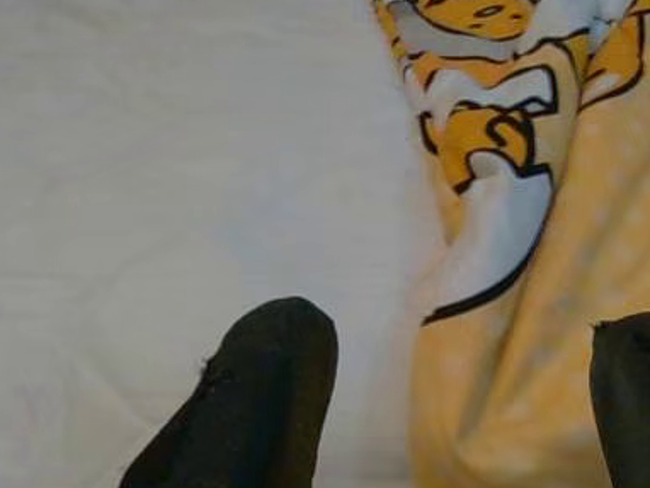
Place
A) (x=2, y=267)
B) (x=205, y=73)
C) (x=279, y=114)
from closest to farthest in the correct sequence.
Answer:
(x=2, y=267) < (x=279, y=114) < (x=205, y=73)

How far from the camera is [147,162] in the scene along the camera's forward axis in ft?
1.650

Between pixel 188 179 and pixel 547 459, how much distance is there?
30.3 centimetres

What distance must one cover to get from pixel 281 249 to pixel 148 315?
8.2cm

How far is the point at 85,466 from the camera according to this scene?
335 millimetres

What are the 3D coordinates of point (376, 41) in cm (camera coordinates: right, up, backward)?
(4.6, 17.3, -60.2)

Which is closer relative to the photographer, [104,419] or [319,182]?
[104,419]

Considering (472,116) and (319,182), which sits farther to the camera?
(319,182)

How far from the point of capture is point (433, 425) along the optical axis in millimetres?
287

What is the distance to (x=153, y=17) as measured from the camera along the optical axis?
0.721 metres

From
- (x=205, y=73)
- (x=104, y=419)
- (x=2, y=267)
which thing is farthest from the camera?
(x=205, y=73)

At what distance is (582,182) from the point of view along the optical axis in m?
0.354

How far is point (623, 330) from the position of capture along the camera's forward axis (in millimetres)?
92

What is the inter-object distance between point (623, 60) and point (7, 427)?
421 millimetres

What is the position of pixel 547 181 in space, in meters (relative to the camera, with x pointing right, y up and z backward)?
(0.113, 0.032, -0.342)

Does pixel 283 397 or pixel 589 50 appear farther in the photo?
pixel 589 50

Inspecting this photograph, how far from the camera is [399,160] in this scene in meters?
0.457

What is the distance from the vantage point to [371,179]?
44.6cm

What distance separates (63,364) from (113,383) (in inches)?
1.25

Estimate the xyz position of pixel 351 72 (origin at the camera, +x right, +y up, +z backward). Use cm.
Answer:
(2.3, 13.7, -56.4)

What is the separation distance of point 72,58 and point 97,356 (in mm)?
387

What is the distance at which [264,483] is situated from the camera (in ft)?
0.214
